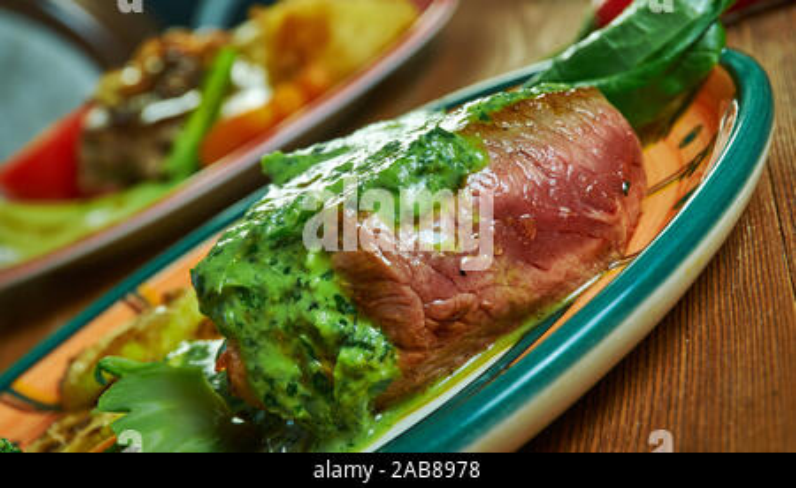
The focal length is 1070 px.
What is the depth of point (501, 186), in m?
0.248
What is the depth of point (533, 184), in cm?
25.2
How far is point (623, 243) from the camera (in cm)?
26.2
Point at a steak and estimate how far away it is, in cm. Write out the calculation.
Location: (535, 237)
Endpoints: (244, 396), (630, 128)
Apparent size = √((630 - 244)² + (396 - 128)²) = 470 px
Physical size ≈ 11.0 cm
Distance from the camera = focal length × physical size / apparent size = 1070 × 11.0 / 470 = 25.0 cm
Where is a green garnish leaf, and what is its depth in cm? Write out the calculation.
Location: (168, 409)
Endpoints: (98, 366), (241, 439)
Apparent size = √((241 - 98)² + (439 - 366)²) = 161 px
Physical size ≈ 3.9 cm
Distance from the camera = focal length × physical size / apparent size = 1070 × 3.9 / 161 = 25.9 cm
